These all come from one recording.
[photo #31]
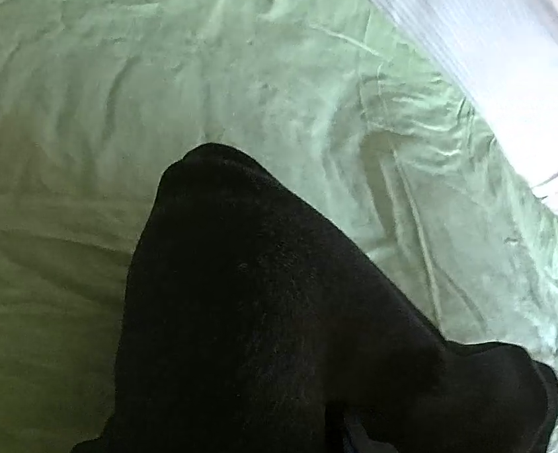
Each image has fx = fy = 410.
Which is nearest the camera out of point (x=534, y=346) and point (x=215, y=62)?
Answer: point (x=215, y=62)
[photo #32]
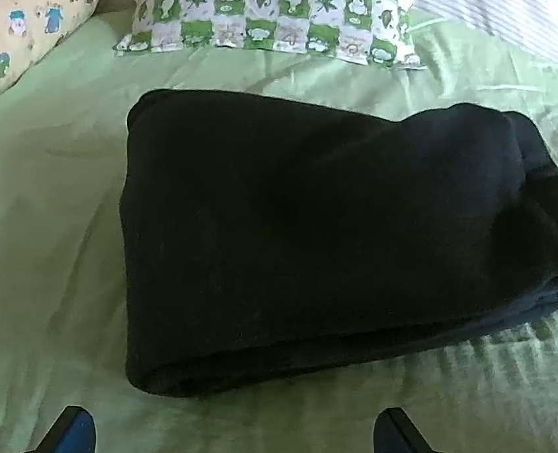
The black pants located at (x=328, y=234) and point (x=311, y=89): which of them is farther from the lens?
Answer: point (x=311, y=89)
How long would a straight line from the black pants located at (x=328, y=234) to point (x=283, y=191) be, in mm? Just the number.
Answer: 25
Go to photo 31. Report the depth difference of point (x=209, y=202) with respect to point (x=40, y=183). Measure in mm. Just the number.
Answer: -29
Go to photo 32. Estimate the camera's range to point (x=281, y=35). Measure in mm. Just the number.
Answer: 432
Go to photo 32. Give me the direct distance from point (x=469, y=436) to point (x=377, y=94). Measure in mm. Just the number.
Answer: 327
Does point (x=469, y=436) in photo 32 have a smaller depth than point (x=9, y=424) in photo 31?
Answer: no
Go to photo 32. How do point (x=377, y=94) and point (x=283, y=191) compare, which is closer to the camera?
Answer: point (x=283, y=191)
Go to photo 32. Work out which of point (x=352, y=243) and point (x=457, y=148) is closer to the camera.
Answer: point (x=352, y=243)
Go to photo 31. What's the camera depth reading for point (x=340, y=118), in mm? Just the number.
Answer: 372
